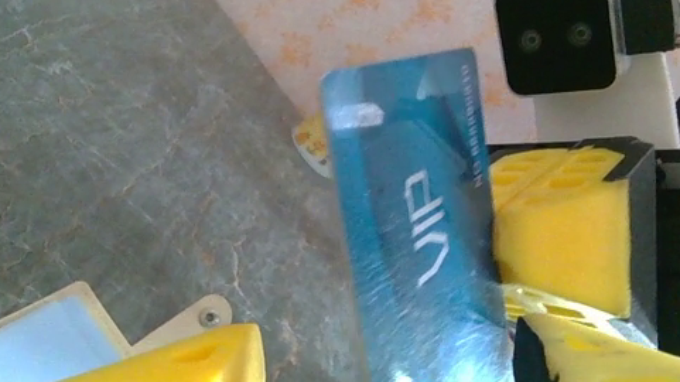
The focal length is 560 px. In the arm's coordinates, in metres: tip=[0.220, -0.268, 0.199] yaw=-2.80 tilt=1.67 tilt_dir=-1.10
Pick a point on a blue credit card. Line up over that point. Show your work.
Blue credit card: at (402, 118)
Going straight down, the gripper lands at: (394, 346)
Gap right in the picture ≈ -0.028 m
Gap up in the picture ≈ 0.011 m
Picture right, in the arm's axes = (cos(yaw), sin(yaw)) = (cos(-2.80), sin(-2.80)) = (-0.942, -0.335)
Picture up, in the arm's axes = (-sin(yaw), cos(yaw)) = (0.335, -0.942)
Move = gap right · picture right + gap up · picture up = -0.028 · (-0.942, -0.335) + 0.011 · (0.335, -0.942) = (0.030, -0.001) m
Goal = tip + move = (0.220, -0.268) + (0.030, -0.001) = (0.250, -0.269) m
Distance to move = √(0.030² + (-0.001)²) = 0.030 m
Lined up to begin with (within 0.02 m)? 0.030 ≥ 0.02, so no
